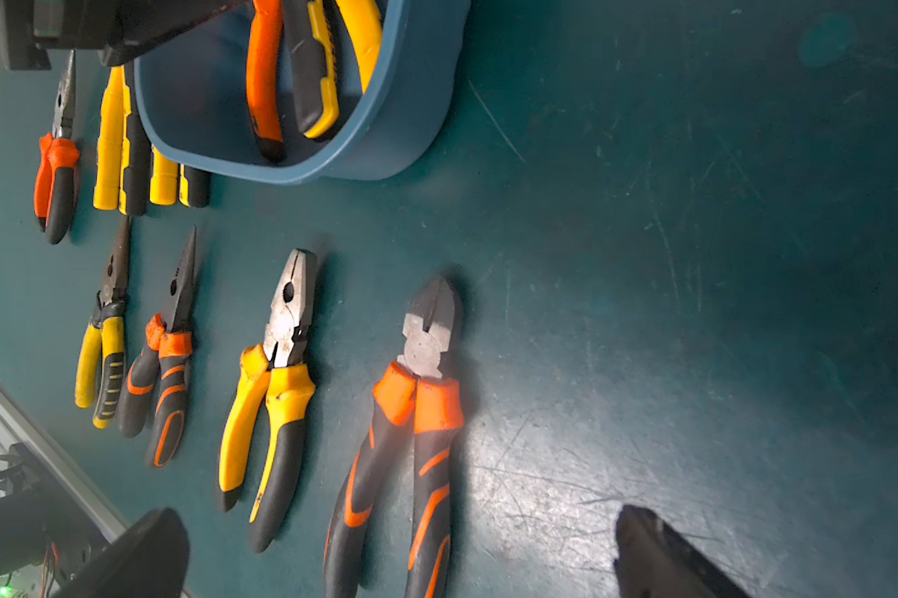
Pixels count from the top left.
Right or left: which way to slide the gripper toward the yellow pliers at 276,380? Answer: left
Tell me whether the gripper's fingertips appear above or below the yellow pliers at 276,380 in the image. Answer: below
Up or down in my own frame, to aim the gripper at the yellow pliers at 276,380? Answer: down
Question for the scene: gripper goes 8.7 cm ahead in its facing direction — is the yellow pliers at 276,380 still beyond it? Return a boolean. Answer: true
